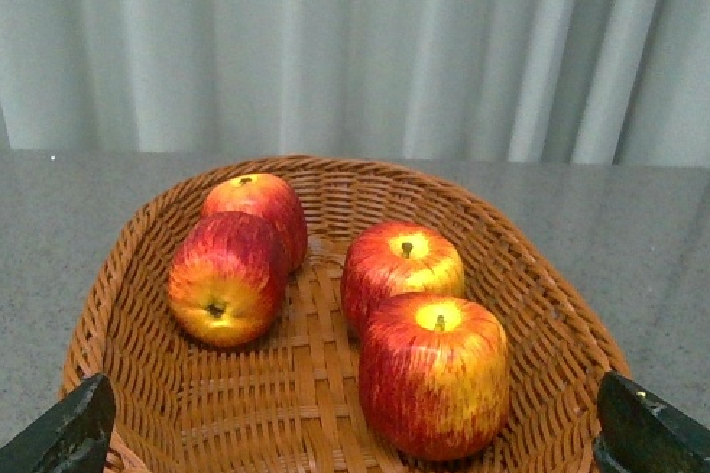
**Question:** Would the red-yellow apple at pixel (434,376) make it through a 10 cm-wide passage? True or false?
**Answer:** true

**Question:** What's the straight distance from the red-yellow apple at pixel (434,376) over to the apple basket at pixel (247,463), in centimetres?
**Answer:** 9.4 cm

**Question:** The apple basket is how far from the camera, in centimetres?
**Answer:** 26.0 cm

